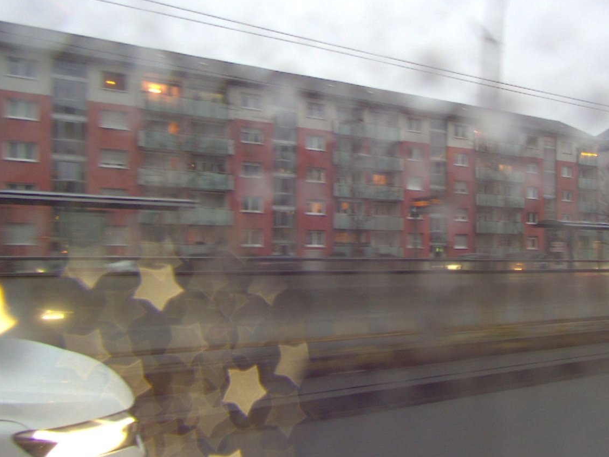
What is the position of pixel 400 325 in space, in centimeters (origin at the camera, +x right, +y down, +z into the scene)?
(114, 109, 617)

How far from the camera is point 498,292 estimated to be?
6898mm

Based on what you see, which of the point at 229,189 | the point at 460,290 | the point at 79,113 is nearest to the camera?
the point at 460,290

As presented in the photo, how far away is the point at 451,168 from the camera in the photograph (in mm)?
51983

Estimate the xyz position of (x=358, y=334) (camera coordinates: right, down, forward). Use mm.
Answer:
(621, 1158, 6000)

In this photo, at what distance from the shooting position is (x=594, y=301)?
7.65m

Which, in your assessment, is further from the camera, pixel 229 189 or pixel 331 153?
pixel 331 153

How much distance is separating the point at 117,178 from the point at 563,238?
29.2 m

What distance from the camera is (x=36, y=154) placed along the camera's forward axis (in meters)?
36.3

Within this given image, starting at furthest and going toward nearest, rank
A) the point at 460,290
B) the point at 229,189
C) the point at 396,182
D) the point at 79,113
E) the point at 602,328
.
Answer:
the point at 396,182
the point at 229,189
the point at 79,113
the point at 602,328
the point at 460,290

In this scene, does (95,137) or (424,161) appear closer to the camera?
(95,137)

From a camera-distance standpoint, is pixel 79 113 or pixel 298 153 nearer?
pixel 79 113

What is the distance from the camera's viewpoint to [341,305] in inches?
231

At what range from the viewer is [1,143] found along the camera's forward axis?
117ft

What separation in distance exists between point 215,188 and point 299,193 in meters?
6.95

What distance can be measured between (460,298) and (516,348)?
3.21ft

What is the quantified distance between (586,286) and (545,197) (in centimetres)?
5713

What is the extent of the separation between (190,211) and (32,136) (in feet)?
36.8

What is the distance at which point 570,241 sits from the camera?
1012 inches

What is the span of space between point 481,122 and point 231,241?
35.3m

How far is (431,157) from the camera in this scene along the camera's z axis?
2019 inches

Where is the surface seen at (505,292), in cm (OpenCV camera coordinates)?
(263, 80, 680)

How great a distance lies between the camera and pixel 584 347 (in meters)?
6.91
